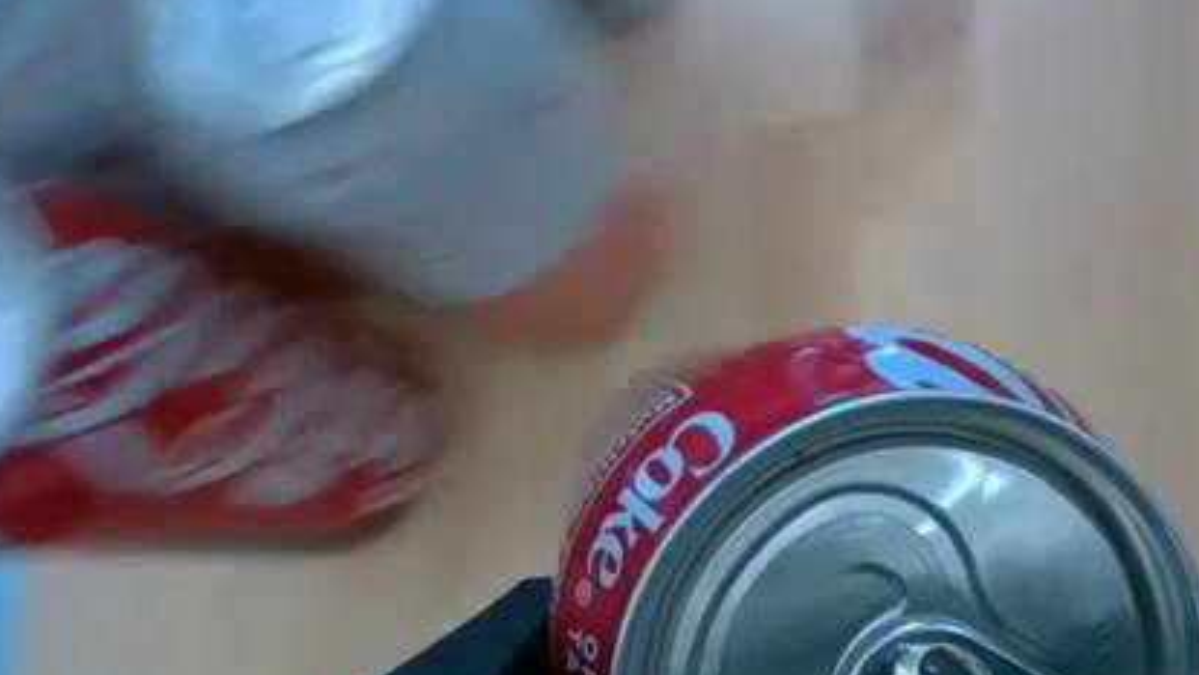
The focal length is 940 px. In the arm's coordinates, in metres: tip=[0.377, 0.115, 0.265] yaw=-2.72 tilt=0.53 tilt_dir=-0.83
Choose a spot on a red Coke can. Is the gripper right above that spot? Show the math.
Red Coke can: pixel (881, 661)
Where the gripper would land: (816, 619)
Gap right in the picture ≈ 0.009 m
Gap up in the picture ≈ -0.003 m
Picture right, in the arm's axes = (cos(yaw), sin(yaw)) = (cos(-2.72), sin(-2.72)) = (-0.912, -0.409)
Picture up, in the arm's axes = (-sin(yaw), cos(yaw)) = (0.409, -0.912)
Move = gap right * picture right + gap up * picture up = 0.009 * (-0.912, -0.409) + (-0.003) * (0.409, -0.912) = (-0.009, -0.001) m
Target = tip + move = (0.377, 0.115) + (-0.009, -0.001) = (0.368, 0.114) m
Length of the move = sqrt((-0.009)^2 + (-0.001)^2) = 0.009 m
Lined up (within 0.02 m)? 0.009 < 0.02, so yes
